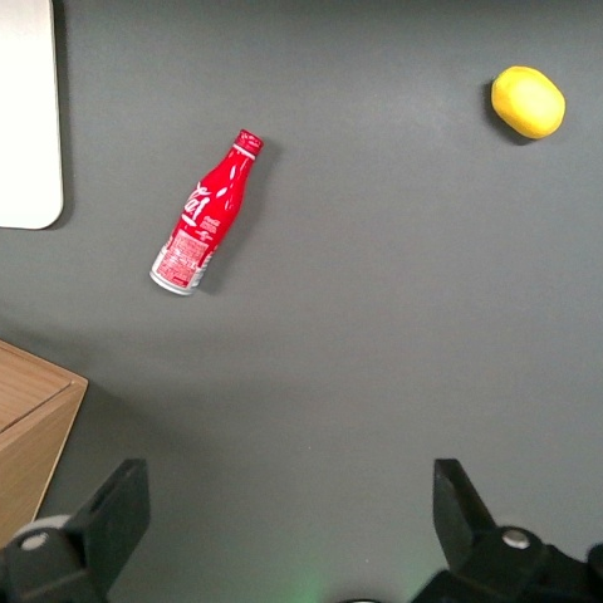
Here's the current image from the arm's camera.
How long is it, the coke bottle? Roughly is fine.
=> About 7 inches.
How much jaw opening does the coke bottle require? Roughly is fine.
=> Approximately 2 inches.
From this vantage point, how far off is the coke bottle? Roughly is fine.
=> Its depth is about 20 inches.
